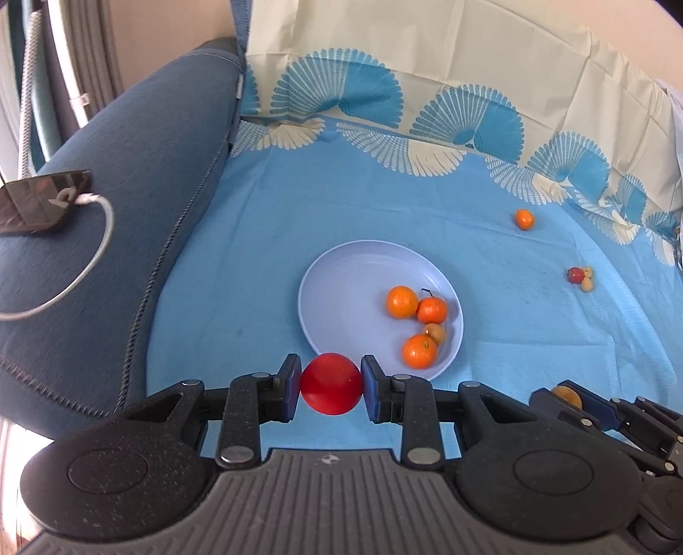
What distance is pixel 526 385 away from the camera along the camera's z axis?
1.107ft

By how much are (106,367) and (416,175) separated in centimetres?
54.7

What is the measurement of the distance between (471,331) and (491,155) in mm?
452

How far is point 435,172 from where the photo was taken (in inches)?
21.82

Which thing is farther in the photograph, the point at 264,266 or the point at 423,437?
the point at 264,266

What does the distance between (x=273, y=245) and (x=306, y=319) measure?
0.411 ft

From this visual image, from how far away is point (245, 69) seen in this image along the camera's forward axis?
19.17 inches

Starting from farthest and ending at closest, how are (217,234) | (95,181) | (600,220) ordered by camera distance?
(600,220), (217,234), (95,181)

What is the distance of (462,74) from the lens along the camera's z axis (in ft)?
1.59

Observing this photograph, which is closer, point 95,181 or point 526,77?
point 95,181

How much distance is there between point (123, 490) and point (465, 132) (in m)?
0.72

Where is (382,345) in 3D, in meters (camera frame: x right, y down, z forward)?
(0.054, 0.066, 0.347)

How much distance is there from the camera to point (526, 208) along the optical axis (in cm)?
54.1

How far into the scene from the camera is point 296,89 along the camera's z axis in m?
0.51

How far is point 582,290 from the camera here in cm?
44.6

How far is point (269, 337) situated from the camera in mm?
337

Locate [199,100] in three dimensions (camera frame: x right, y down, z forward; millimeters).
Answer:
(-204, -284, 396)

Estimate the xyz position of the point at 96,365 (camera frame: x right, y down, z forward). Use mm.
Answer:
(-205, 69, 213)

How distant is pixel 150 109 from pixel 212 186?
0.16 metres

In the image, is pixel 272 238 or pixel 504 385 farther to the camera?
pixel 272 238

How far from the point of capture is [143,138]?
0.30 metres

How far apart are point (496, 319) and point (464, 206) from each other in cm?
22.1

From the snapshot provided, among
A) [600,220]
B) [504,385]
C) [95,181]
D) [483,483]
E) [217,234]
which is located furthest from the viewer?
[600,220]
